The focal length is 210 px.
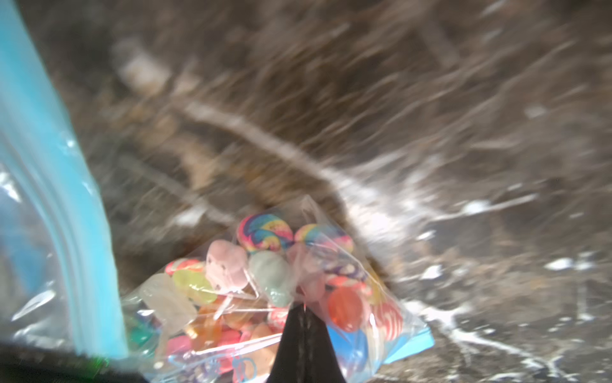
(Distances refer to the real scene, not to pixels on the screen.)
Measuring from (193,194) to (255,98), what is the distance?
49mm

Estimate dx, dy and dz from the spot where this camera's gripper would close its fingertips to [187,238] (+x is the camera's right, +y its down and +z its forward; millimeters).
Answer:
(-58, -28, 13)

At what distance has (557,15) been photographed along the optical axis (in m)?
0.063

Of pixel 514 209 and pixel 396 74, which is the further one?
pixel 514 209

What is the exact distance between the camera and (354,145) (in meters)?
0.083

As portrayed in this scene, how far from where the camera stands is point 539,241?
103 mm

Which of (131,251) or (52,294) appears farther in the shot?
(131,251)

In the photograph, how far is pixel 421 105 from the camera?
76mm

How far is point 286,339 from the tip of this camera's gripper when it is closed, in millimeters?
24

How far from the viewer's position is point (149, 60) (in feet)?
0.235

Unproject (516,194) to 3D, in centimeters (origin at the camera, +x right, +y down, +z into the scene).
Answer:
(9.1, 0.1, 9.1)

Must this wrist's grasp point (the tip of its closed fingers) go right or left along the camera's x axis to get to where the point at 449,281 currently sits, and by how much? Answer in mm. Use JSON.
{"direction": "right", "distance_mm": 81}

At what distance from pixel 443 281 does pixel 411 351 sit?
0.065 metres

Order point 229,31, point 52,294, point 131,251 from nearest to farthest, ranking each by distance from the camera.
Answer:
point 229,31 < point 52,294 < point 131,251

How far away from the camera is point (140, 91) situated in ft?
0.250

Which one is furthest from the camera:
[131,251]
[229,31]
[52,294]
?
[131,251]

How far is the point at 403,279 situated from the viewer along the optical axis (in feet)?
0.386

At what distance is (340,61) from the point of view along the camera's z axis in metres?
0.070

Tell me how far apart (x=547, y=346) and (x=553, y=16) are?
191 mm

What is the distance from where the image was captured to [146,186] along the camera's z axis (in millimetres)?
94

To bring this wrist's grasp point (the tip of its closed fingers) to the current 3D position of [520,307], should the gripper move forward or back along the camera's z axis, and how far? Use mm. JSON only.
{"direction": "forward", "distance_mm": 31}

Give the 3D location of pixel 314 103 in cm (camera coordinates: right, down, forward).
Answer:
(0.4, -2.9, 7.7)

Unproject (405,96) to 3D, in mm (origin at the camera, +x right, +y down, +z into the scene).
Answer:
(36, -31, 75)

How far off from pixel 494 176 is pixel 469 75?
4.1 cm

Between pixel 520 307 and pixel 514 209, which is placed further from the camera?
pixel 520 307

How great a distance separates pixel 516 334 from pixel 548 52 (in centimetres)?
15.8

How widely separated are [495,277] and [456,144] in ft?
0.267
